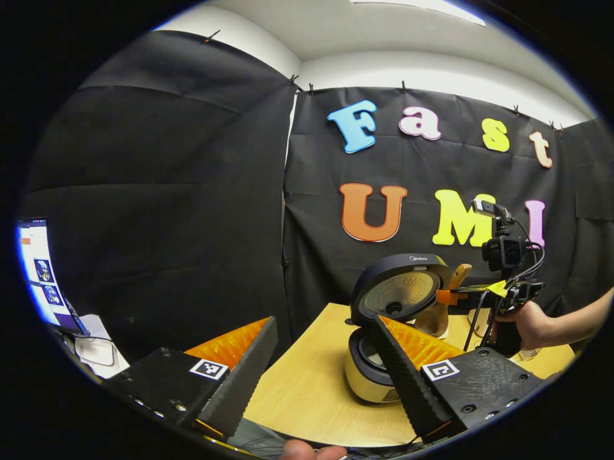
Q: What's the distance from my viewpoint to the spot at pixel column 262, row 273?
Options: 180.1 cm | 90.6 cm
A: 90.6 cm
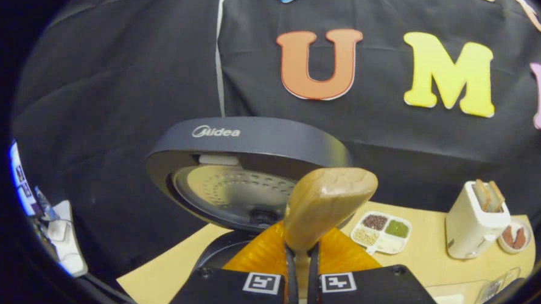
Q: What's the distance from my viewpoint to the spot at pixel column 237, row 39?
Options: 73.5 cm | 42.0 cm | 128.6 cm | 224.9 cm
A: 73.5 cm
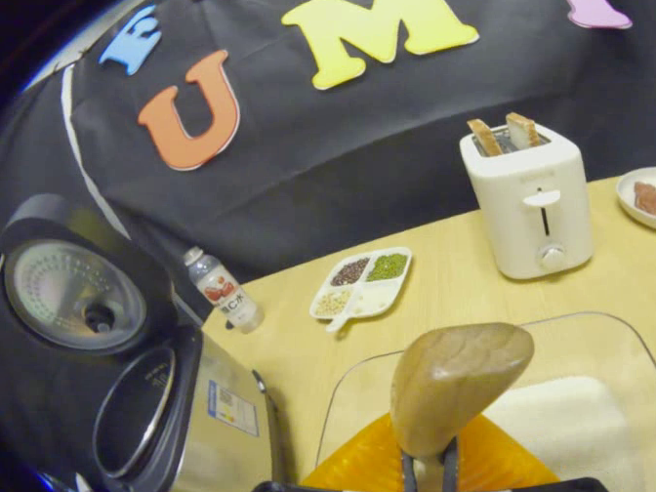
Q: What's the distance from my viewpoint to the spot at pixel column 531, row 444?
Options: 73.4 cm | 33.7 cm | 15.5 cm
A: 15.5 cm
